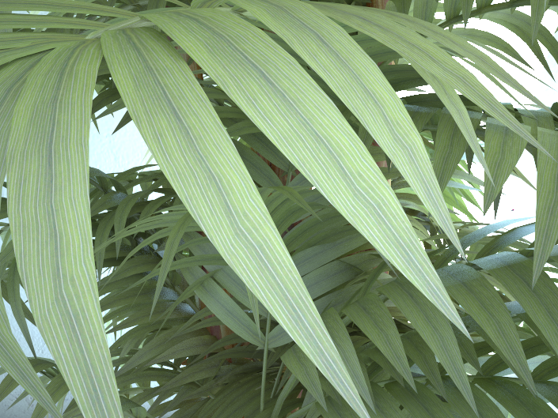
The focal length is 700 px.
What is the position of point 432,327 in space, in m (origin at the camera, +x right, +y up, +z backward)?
(0.06, -0.05, -0.29)

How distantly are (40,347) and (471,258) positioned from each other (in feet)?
5.78

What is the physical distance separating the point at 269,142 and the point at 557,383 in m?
0.24

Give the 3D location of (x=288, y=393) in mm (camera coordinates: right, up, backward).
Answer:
(6, -114, -434)

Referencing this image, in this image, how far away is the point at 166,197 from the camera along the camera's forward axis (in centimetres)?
47

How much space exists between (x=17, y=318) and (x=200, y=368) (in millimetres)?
146

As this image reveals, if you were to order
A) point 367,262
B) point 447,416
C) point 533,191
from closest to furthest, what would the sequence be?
1. point 447,416
2. point 367,262
3. point 533,191

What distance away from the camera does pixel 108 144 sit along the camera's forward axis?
1.64 m

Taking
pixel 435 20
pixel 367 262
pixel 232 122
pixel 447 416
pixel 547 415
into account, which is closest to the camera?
pixel 547 415

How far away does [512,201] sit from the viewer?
1937mm

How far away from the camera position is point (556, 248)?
29 cm

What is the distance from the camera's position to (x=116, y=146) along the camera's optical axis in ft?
5.42

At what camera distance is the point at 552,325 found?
0.26 meters

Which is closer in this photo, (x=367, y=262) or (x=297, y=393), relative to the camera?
(x=367, y=262)

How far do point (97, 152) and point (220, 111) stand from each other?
129cm

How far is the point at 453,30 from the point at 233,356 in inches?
11.4

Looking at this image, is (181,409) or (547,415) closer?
(547,415)

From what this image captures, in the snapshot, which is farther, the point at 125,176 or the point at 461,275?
the point at 125,176

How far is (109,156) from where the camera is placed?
1.67 metres

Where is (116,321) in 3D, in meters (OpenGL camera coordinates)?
(-0.16, -0.11, -0.70)

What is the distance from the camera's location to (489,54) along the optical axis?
6.35ft

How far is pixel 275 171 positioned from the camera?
20.7 inches

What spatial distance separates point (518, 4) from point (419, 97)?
0.10 meters
